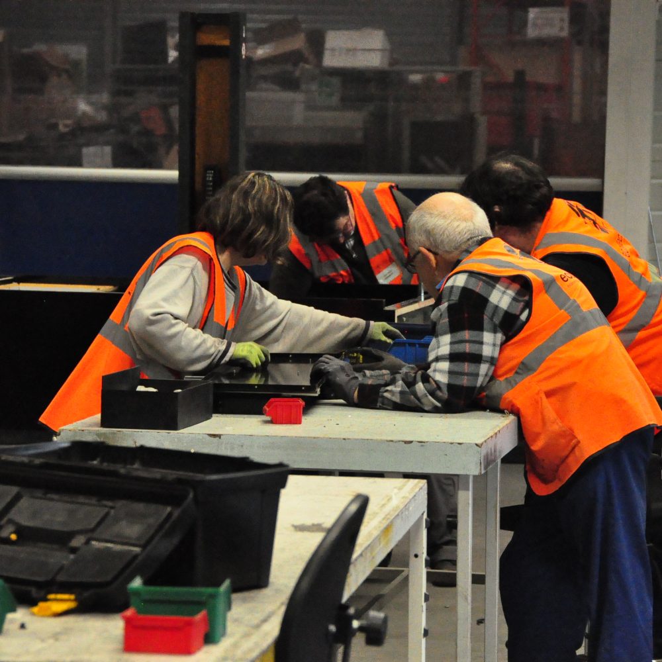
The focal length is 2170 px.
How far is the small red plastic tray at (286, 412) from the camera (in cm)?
484.0
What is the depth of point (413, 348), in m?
6.61
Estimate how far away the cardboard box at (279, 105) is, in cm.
1350.8
